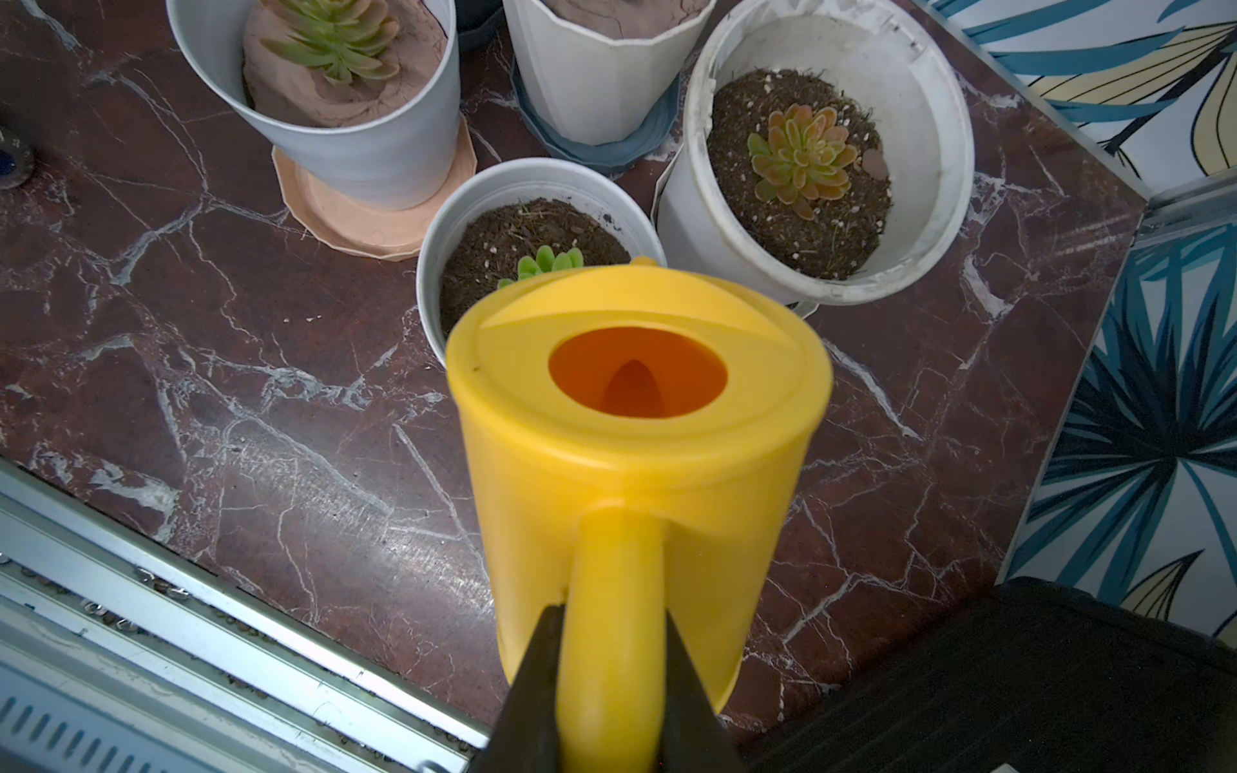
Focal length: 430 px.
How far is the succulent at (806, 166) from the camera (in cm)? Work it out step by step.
Real size ≈ 6.0 cm
Edges: (768, 119), (833, 199)
Apparent size = √((833 - 768)² + (199 - 119)²) = 103 px
Distance from the camera = focal length × real size / apparent size = 430 × 6.0 / 103 = 25.0 cm
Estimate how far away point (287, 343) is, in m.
0.314
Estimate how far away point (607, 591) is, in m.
0.067
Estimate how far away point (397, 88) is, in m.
0.248
